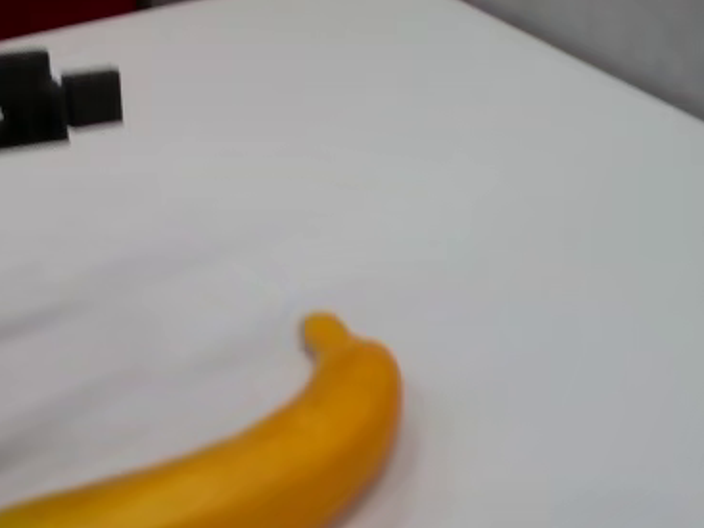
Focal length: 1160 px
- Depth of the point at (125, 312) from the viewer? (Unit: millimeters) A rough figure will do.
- 486 mm
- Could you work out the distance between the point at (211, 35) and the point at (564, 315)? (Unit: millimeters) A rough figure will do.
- 328 mm
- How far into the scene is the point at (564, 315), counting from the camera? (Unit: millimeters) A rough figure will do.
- 498 mm
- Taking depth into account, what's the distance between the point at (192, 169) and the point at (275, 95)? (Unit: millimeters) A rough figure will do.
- 95 mm
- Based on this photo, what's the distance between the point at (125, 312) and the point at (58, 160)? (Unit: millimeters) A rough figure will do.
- 132 mm
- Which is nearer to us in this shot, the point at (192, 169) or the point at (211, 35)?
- the point at (192, 169)
